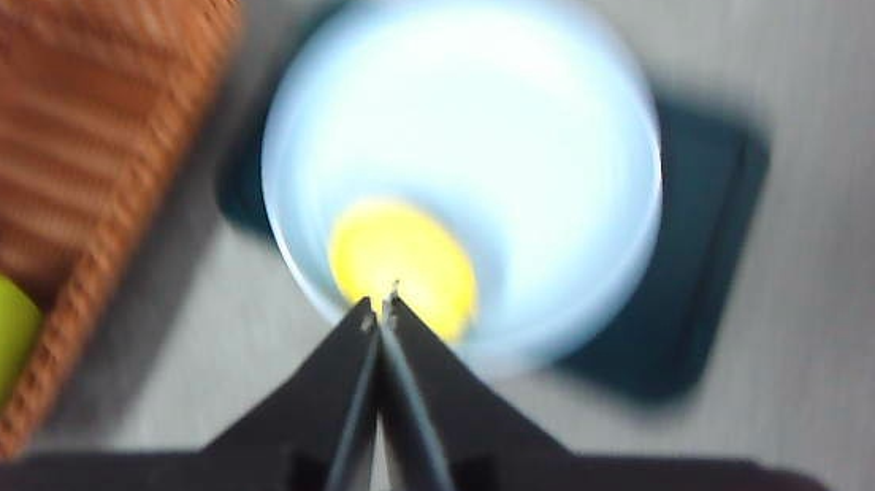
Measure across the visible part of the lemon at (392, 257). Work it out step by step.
True size ~ 7.3 cm
Endpoints: (332, 233), (476, 291)
Apparent size = sqrt((476 - 332)**2 + (291 - 233)**2) = 155 px
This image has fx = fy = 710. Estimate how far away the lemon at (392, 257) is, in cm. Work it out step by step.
Distance = focal length * true size / apparent size = 710 * 7.3 / 155 = 33.4 cm
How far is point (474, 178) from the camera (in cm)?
38.8
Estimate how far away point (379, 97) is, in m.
0.408
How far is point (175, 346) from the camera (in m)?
0.384
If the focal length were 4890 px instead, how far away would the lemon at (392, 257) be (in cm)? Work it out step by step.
Distance = focal length * true size / apparent size = 4890 * 7.3 / 155 = 230.3 cm
